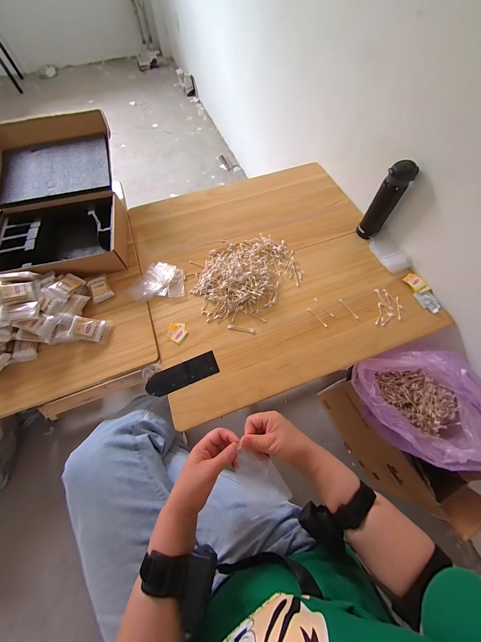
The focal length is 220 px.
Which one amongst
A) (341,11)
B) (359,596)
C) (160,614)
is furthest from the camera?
(341,11)

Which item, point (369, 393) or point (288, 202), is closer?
point (369, 393)

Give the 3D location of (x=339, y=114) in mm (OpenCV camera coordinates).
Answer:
(354, -742, 803)

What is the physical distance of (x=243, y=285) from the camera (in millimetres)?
633

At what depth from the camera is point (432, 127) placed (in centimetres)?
53.2

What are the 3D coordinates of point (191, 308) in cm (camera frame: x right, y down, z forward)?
(-13.9, -3.6, 64.2)

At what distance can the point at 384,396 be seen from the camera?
0.653 m

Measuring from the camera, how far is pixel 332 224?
787mm

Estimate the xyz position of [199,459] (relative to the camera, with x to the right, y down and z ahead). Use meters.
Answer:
(-0.062, 0.211, 0.341)

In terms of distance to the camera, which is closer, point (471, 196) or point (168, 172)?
point (471, 196)

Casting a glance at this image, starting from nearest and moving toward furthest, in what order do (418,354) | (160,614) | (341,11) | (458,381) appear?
(160,614) → (458,381) → (418,354) → (341,11)

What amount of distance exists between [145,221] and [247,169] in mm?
1294

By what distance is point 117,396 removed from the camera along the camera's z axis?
40.80 inches

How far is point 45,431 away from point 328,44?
1862mm

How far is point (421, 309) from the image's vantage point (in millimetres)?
643

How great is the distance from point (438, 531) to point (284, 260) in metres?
1.167

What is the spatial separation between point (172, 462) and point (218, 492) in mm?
128

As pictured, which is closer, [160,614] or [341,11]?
[160,614]

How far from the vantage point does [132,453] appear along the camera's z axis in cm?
42.8

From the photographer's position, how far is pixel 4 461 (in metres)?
0.881

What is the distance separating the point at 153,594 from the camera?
0.911 ft

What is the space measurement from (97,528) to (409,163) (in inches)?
39.56

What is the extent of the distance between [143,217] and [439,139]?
2.853 feet
